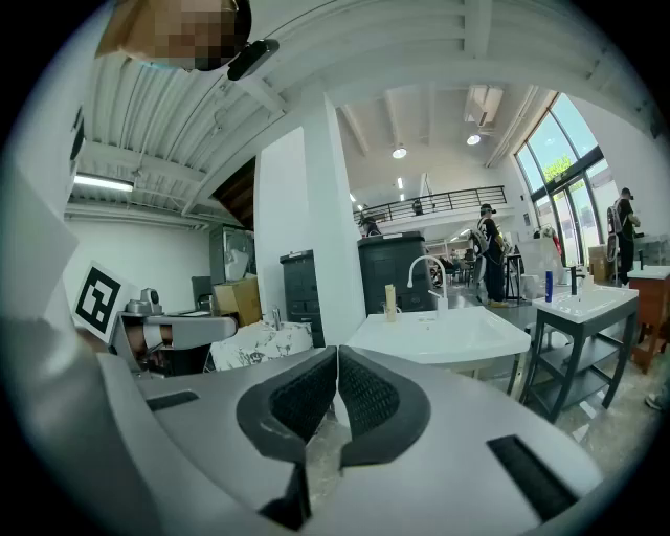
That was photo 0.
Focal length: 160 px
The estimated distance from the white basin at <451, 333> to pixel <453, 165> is 676 cm.
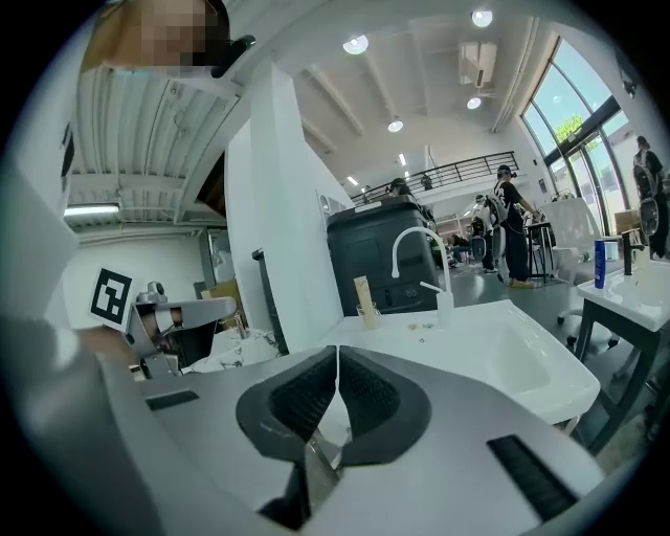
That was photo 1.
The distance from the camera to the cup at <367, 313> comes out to 60 cm.
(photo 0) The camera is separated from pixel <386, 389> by 6 cm.
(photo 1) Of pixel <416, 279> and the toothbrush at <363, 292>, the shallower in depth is the toothbrush at <363, 292>.
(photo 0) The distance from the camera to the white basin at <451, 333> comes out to 59 cm.
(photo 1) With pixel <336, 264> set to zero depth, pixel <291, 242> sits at -25 cm.
